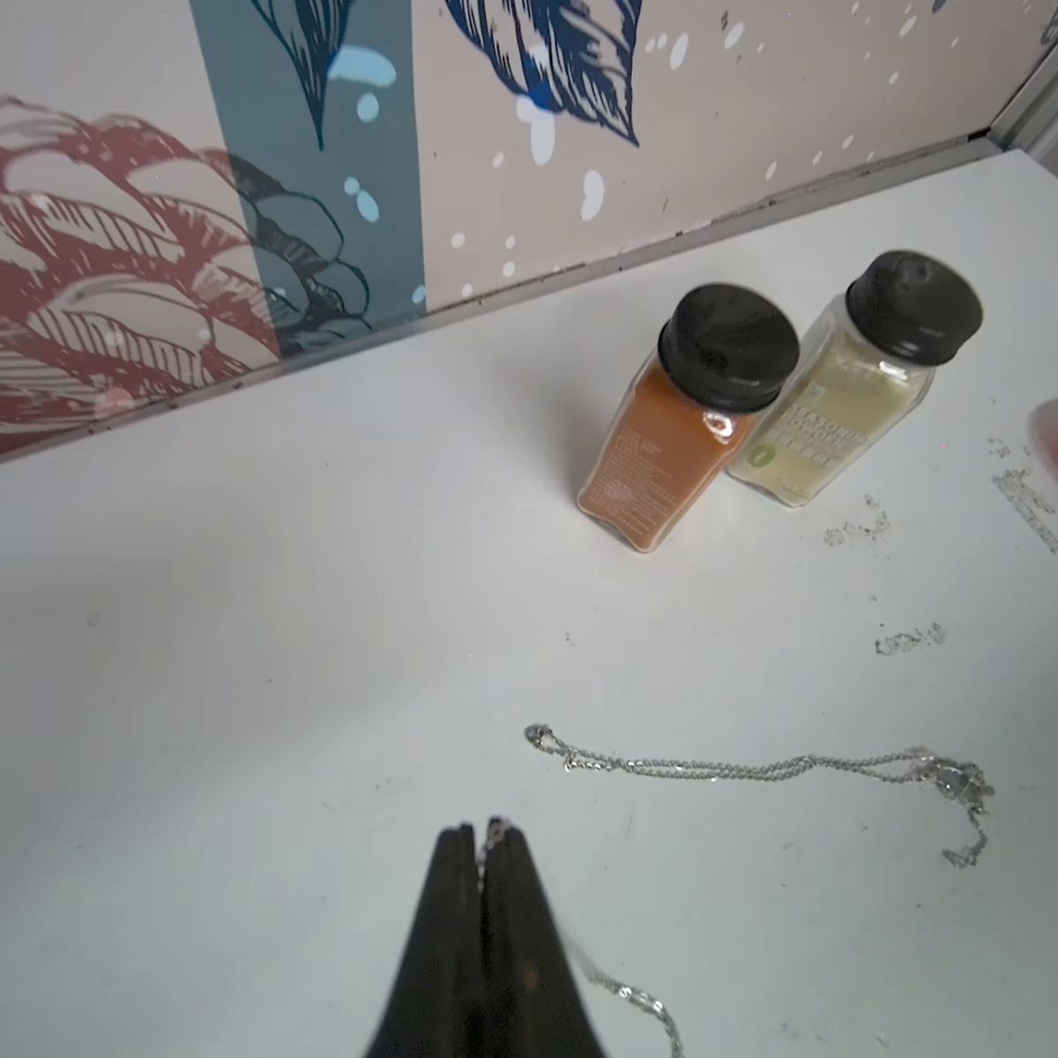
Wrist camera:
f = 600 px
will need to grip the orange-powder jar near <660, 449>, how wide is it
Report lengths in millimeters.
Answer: around 41mm
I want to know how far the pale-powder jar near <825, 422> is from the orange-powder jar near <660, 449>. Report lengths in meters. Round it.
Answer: around 0.08m
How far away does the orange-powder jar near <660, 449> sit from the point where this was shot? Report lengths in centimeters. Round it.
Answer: around 22cm
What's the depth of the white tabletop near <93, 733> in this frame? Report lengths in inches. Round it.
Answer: around 8in
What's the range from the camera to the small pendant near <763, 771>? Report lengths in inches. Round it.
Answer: around 9in
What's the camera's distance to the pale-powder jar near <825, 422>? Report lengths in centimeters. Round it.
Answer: around 25cm
